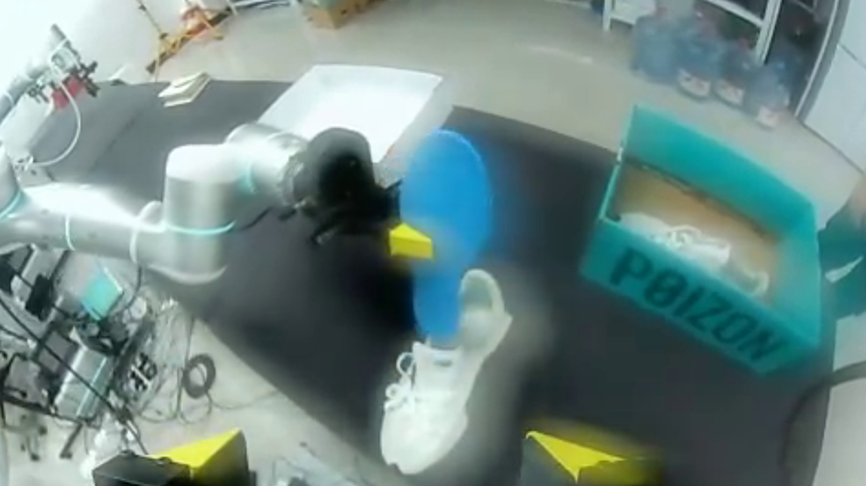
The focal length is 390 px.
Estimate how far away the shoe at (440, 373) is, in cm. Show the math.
Real span ≈ 28.5 cm
Endpoints: (400, 471), (483, 270)
Span in pixels = √((483 − 400)² + (471 − 270)²) = 217 px
Distance from the camera = focal length × real span / span in pixels = 390 × 28.5 / 217 = 51.2 cm
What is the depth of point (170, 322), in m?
1.747
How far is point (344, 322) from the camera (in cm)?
64.1
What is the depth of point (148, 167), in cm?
106.0
